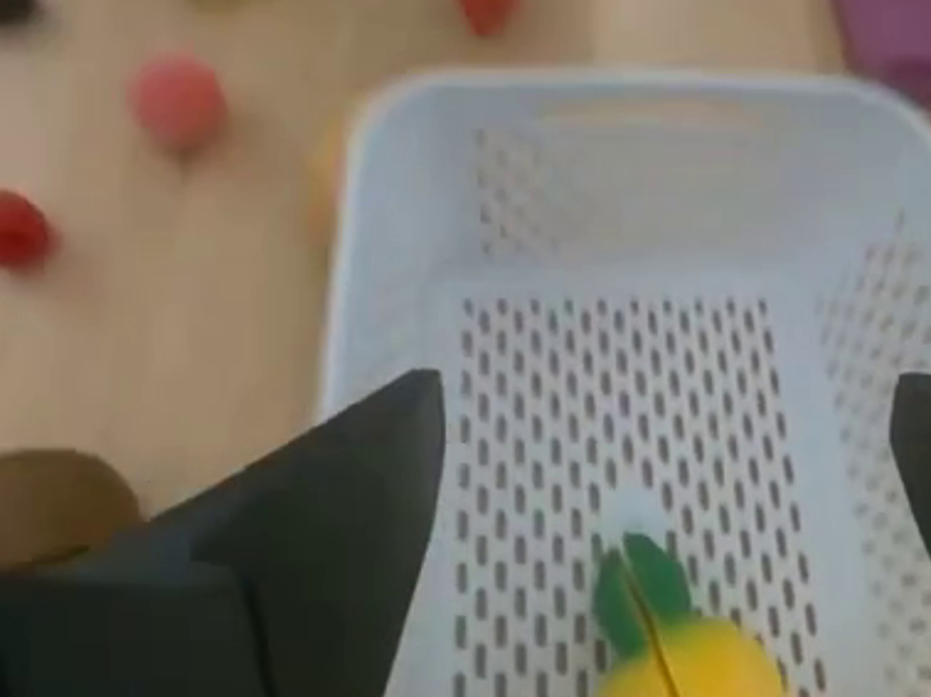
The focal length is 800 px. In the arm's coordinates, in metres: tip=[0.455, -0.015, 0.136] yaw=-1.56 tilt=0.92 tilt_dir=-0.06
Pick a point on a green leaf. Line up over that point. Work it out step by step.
Green leaf: at (658, 582)
Where the gripper would land: (574, 614)
Gap right in the image ≈ 0.021 m
Gap up in the image ≈ 0.005 m
Image right, in the arm's axes = (cos(yaw), sin(yaw)) = (cos(-1.56), sin(-1.56)) = (0.011, -1.000)
Image up, in the arm's axes = (-sin(yaw), cos(yaw)) = (1.000, 0.011)
Move = gap right · image right + gap up · image up = 0.021 · (0.011, -1.000) + 0.005 · (1.000, 0.011) = (0.005, -0.021) m
New position = tip + move = (0.455, -0.015) + (0.005, -0.021) = (0.460, -0.036) m
Distance to move = √(0.005² + (-0.021)²) = 0.022 m
Lined up to begin with (within 0.02 m)? 0.022 ≥ 0.02, so no
